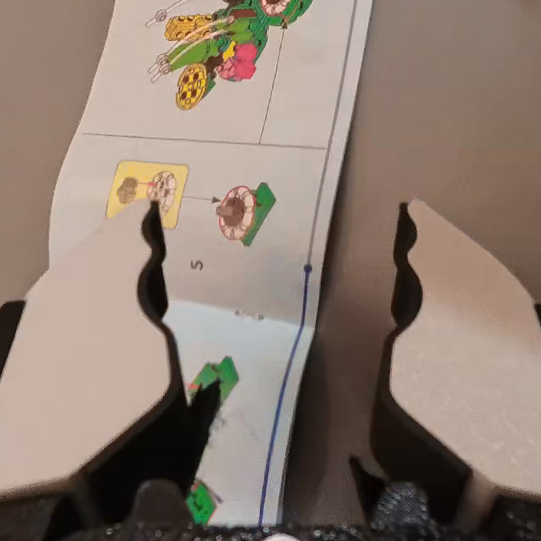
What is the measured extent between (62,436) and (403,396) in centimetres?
5.0

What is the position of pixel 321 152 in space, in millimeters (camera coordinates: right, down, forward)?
(20, -46, 180)

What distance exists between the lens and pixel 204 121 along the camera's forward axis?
199 millimetres

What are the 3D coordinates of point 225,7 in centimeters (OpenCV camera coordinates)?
(-2.0, -11.8, 20.3)

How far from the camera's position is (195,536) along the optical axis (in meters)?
0.054

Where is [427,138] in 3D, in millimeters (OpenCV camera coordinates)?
(58, -49, 170)

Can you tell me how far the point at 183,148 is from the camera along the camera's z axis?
0.199m

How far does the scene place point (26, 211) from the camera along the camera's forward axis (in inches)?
8.92

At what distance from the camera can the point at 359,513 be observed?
6.51 inches

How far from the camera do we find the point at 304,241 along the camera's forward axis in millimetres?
177

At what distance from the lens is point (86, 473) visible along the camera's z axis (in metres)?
0.064

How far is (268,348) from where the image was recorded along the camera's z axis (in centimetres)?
17.6

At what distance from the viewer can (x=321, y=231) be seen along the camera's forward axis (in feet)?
0.575
